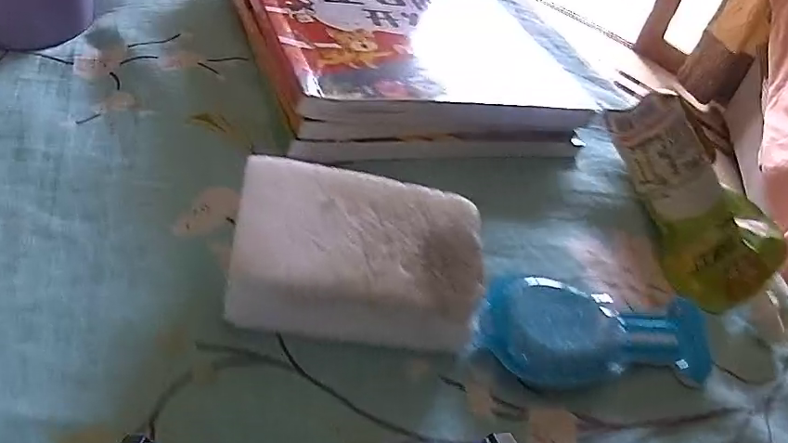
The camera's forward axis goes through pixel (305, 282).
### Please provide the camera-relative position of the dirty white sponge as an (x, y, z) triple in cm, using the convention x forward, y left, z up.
(16.1, -0.5, 1.3)

